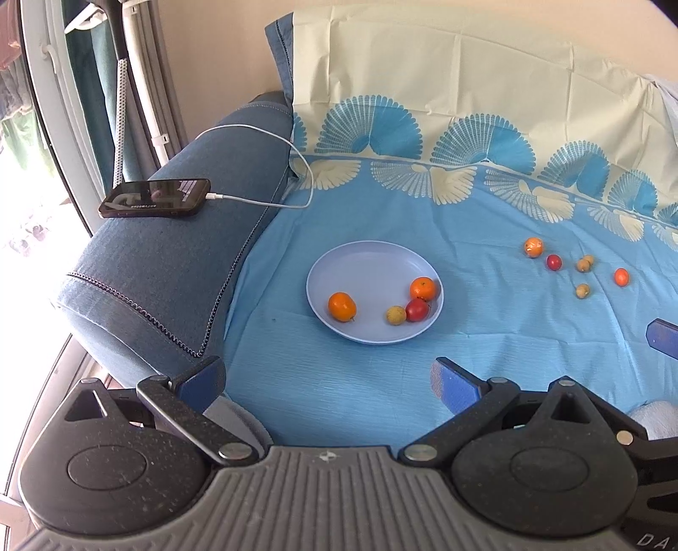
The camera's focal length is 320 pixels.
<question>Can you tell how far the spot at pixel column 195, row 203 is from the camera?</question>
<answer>Approx. 36.3 centimeters.</answer>
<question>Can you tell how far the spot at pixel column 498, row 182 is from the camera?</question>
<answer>Approx. 65.4 centimeters.</answer>
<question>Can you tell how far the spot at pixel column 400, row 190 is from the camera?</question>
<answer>Approx. 65.8 centimeters.</answer>
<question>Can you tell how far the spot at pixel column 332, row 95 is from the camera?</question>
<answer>Approx. 65.2 centimeters.</answer>
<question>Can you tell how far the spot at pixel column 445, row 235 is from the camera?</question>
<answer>Approx. 56.1 centimeters.</answer>
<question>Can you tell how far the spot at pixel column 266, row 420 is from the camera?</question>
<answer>Approx. 34.3 centimeters.</answer>
